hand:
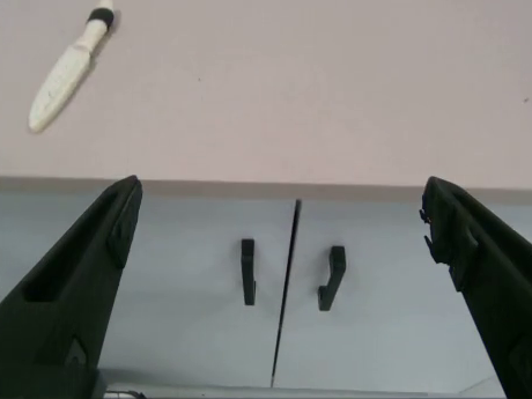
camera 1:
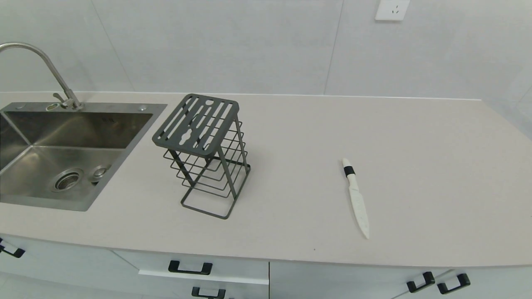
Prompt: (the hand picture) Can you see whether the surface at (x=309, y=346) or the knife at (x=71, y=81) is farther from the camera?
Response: the surface at (x=309, y=346)

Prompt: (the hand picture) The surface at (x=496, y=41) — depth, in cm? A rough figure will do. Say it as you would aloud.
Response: thirty-four centimetres

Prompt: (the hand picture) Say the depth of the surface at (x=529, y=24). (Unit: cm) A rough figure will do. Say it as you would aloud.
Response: thirty-five centimetres

